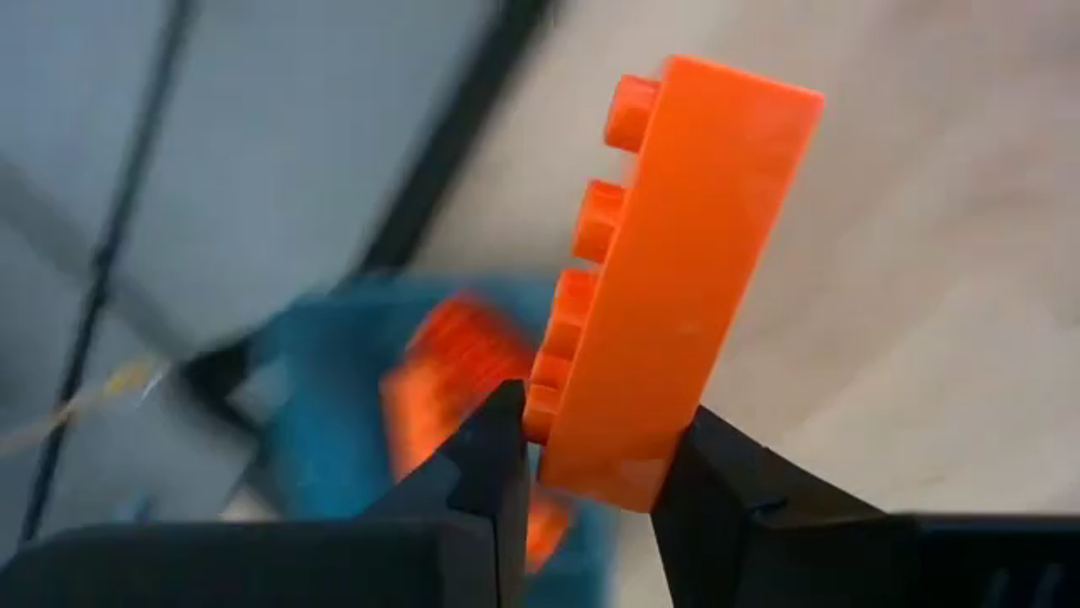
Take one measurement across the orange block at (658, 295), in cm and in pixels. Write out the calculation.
Physical span ≈ 6.4 cm
Edge pixels: (597, 497), (728, 68)
Span in pixels = √((728 - 597)² + (497 - 68)²) = 449 px
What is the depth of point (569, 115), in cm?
24.5
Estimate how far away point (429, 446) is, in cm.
27.2
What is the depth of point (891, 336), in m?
0.227
